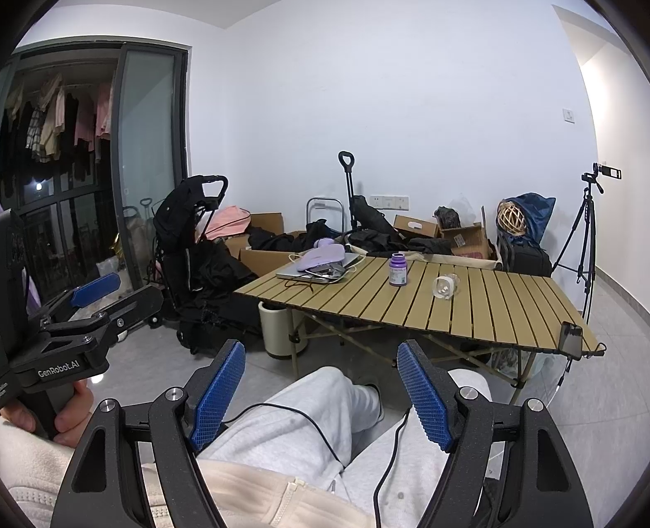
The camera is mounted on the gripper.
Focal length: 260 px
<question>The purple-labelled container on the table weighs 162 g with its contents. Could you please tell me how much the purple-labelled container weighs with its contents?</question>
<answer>162 g</answer>
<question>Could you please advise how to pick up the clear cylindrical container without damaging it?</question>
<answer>Grip its sides gently and evenly.</answer>
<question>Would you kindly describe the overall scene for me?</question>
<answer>A person in light trousers sits in a white-walled room with a slatted table in front of them and black gripper arms with blue pads in the foreground. Bags and cardboard boxes are gathered along the wall, and a tripod stands on the right. Clothes hang beyond a sliding glass door on the left.</answer>
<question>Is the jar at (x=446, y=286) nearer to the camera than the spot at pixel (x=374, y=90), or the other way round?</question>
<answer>jar at (x=446, y=286)</answer>
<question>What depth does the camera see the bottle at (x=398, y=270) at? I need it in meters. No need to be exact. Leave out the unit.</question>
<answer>0.80</answer>
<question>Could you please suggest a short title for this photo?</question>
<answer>Grippers in a Cluttered Room</answer>
